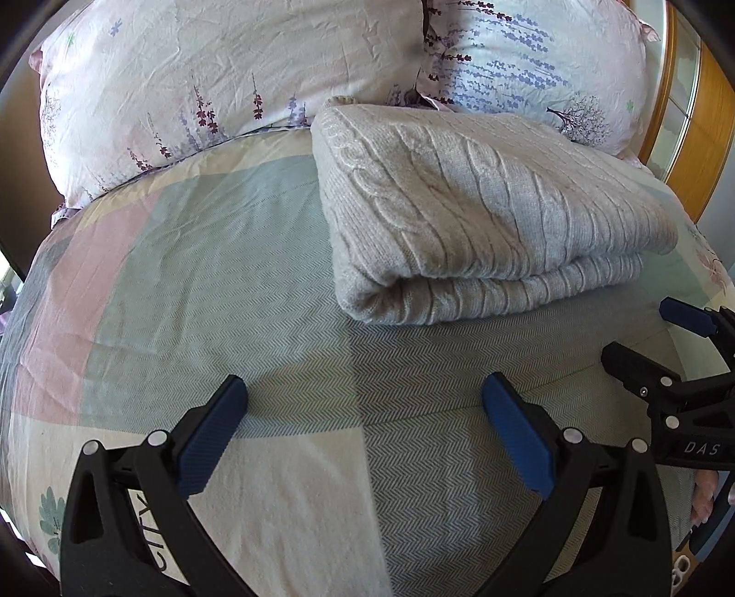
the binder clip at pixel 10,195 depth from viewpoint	can't see any binder clip
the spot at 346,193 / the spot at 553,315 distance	12.1 centimeters
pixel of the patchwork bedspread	193,256
